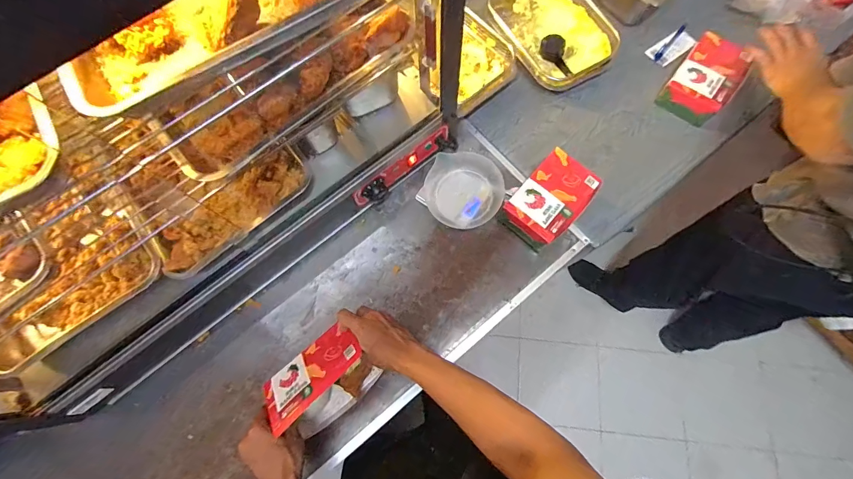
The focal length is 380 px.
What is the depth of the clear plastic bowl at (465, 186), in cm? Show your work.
Opposite edges: (415, 195), (504, 195)
Physical span ≈ 18.2 cm
Span in the image = 504 − 415 = 89 px
Depth = focal length × physical span ÷ span in the image = 380 × 18.2 ÷ 89 = 77.7 cm
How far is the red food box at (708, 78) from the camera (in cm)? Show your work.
Opposite edges: (735, 42), (680, 118)
Physical span ≈ 20.1 cm
Span in the image = √((735 − 680)² + (118 − 42)²) = 94 px
Depth = focal length × physical span ÷ span in the image = 380 × 20.1 ÷ 94 = 81.3 cm
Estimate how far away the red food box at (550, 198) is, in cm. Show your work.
Opposite edges: (583, 165), (517, 235)
Physical span ≈ 19.1 cm
Span in the image = √((583 − 517)² + (235 − 165)²) = 96 px
Depth = focal length × physical span ÷ span in the image = 380 × 19.1 ÷ 96 = 75.6 cm
